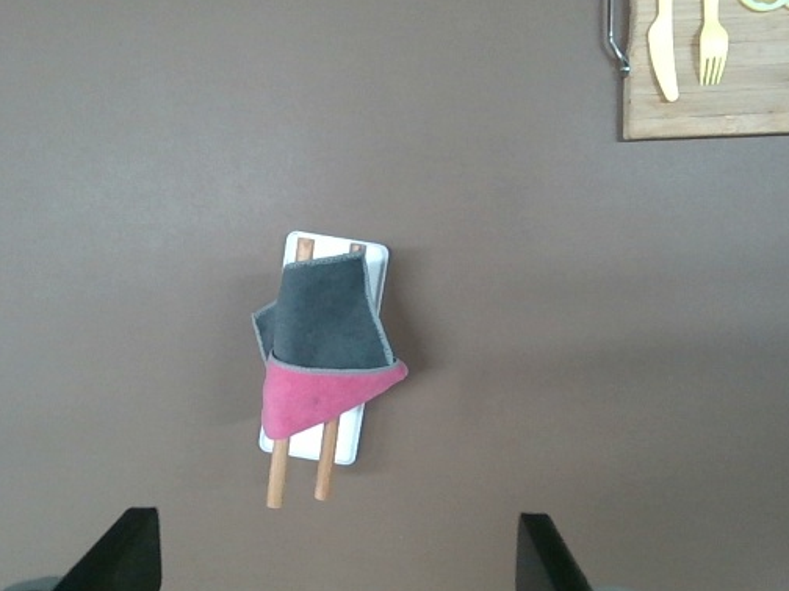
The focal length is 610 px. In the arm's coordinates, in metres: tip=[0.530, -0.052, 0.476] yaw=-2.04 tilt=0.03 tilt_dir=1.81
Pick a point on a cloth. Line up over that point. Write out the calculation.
Cloth: pixel (326, 340)
Spot straight below the gripper: (378, 343)
Error right in the image ≈ -0.045 m
Error up in the image ≈ 0.004 m
Image right, in the arm's axes = (cos(yaw), sin(yaw)) = (cos(-2.04), sin(-2.04)) = (-0.452, -0.892)
Image up, in the arm's axes = (-sin(yaw), cos(yaw)) = (0.892, -0.452)
Move = error right × image right + error up × image up = -0.045 × (-0.452, -0.892) + 0.004 × (0.892, -0.452) = (0.024, 0.038) m
New position = tip + move = (0.530, -0.052) + (0.024, 0.038) = (0.554, -0.014) m
Length of the move = √(0.024² + 0.038²) = 0.045 m
Lined up to begin with (within 0.02 m)? 0.045 ≥ 0.02, so no
